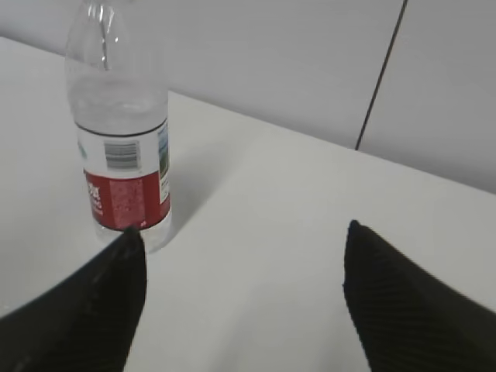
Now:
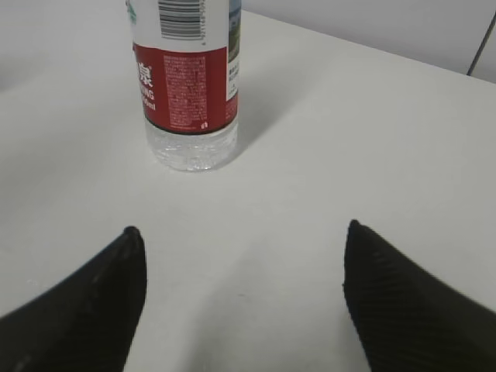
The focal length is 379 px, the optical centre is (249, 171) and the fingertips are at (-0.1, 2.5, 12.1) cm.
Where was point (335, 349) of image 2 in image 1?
out of view
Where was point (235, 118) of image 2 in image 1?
[169, 211]
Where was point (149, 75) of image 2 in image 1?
[97, 192]
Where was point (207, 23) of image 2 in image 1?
[142, 159]
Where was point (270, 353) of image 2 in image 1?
out of view
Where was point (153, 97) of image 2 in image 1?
[100, 206]
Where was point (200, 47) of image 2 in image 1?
[137, 174]
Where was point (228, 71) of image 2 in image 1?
[160, 184]
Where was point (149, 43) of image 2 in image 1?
[98, 173]
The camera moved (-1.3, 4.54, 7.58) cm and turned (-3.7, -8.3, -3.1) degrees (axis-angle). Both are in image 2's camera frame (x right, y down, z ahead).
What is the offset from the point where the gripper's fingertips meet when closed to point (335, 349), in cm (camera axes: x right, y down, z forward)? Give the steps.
Match in image 1: out of view, so can't triangulate
Depth ~ 17.1 cm
Right of the camera ~ 3.8 cm
Down from the camera ~ 7.9 cm
From the fingertips = (right, down, depth) - fingertips = (3.8, 7.9, 17.1) - (-0.1, 2.5, 12.1) = (3.9, 5.4, 5.0) cm
Would the fingertips close on that exact spot? no
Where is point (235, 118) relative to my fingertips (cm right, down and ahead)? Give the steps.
Match in image 1: (169, 211)
Lens distortion: small
With the camera's turn undone = (169, 211) rotated by (3.7, 8.3, 3.1) degrees = (224, 183)
Parallax in y = 183 - 118 = 65 px
Pixels from centre = 183 - 171 = 12 px
Depth = (focal length * move down - pixels from centre * move ahead) / parallax = (379 * 4.54 - 12 * 7.58) / 65 = (1720.66 - 90.96) / 65 = 1629.7 / 65 = 25.1 cm
Right of the camera = (x - centre x) * depth / focal length = (235 - 249) * 25.1 / 379 = -0.9 cm
Down from the camera = (y - centre y) * depth / focal length = (118 - 171) * 25.1 / 379 = -3.5 cm
From the fingertips = (right, down, depth) - fingertips = (-0.9, -3.5, 25.1) - (-0.1, 2.5, 12.1) = (-0.8, -6.0, 13.0) cm
Would the fingertips close on that exact spot? no
